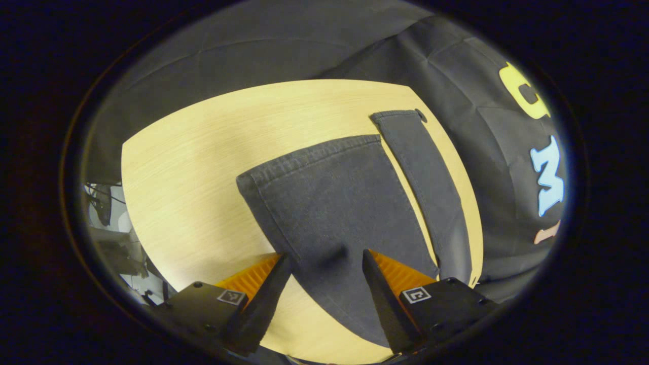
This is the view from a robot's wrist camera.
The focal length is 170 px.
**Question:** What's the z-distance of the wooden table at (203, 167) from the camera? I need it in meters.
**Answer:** It's 0.155m away.

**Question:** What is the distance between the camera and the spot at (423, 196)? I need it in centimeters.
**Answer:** About 28.6cm.

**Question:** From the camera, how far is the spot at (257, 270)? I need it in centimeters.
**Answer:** The camera is 10.6cm from the spot at (257, 270).

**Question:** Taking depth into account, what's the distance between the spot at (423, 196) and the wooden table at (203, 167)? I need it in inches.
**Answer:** It comes to 14.8in.

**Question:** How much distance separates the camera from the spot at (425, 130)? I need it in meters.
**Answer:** It's 0.370m away.

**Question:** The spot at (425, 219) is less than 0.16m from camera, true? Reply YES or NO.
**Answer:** NO

